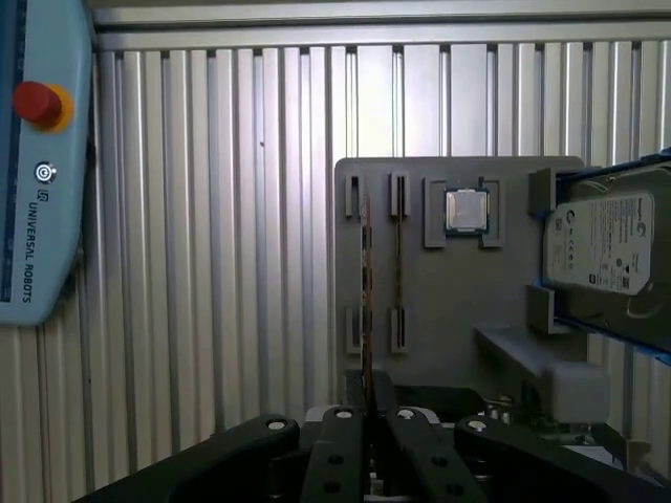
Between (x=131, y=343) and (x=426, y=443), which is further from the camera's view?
(x=131, y=343)

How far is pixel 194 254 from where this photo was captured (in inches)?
13.97

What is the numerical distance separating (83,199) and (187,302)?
0.413ft

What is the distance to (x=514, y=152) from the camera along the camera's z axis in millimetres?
344

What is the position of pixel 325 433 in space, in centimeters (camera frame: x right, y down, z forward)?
(-0.3, 4.3, 10.0)

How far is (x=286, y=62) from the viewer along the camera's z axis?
347 mm

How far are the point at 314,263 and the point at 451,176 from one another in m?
0.134

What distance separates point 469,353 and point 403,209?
13.4 centimetres

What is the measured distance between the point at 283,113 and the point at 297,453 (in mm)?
300

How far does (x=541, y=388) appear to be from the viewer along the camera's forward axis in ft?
0.740

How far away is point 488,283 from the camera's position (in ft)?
1.128

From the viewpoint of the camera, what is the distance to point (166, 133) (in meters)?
0.352

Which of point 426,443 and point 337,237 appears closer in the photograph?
point 426,443

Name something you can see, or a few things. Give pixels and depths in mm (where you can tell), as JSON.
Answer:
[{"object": "hard drive", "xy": [597, 245], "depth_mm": 267}, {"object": "ram", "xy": [365, 292]}, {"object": "holder plate", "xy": [460, 314], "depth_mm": 346}]

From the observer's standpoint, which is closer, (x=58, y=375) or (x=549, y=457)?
(x=549, y=457)

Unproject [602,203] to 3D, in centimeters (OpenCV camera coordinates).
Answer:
(16.9, -3.3, 26.1)

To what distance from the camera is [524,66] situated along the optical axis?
0.341 m

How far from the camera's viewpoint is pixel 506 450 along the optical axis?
0.314 ft
